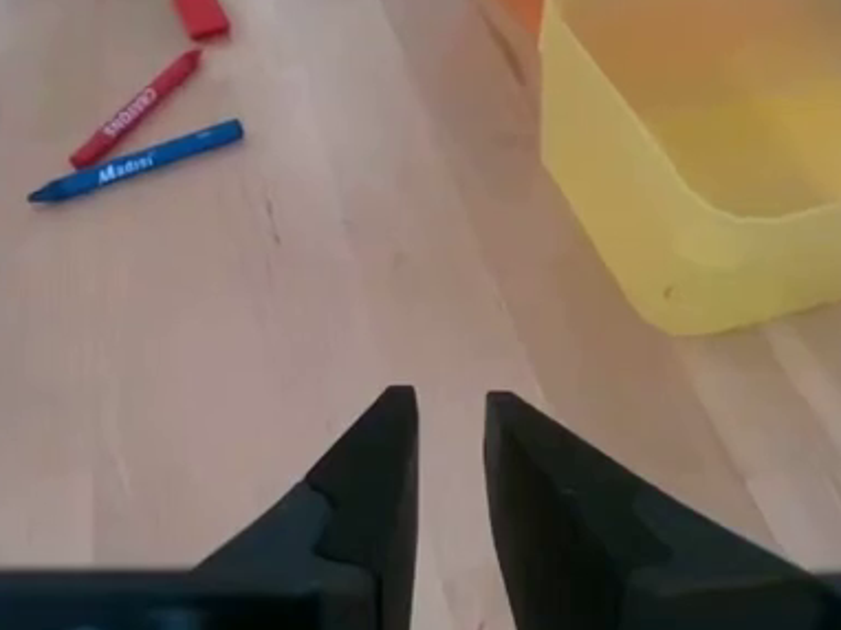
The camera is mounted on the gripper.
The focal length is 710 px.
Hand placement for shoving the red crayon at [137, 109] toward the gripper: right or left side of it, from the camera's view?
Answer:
left
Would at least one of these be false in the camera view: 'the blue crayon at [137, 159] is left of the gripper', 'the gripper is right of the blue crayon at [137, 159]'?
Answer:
no
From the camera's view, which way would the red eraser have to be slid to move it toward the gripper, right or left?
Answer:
right
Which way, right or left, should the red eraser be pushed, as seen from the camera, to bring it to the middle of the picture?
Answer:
right
